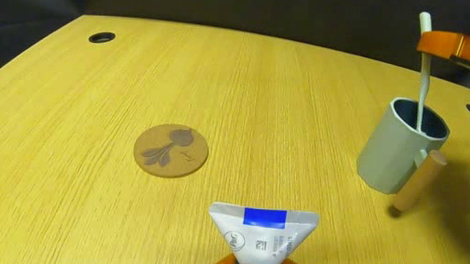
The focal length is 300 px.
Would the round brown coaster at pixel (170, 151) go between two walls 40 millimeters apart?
No
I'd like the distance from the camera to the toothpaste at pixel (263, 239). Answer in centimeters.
12.7 centimeters
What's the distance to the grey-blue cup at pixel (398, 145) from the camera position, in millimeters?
280 millimeters
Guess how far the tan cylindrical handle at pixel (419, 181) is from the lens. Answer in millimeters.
252 millimeters
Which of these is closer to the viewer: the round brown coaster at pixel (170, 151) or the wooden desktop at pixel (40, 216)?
The wooden desktop
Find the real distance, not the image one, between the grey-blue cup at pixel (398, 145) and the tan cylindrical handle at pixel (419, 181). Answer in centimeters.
4.9 centimeters
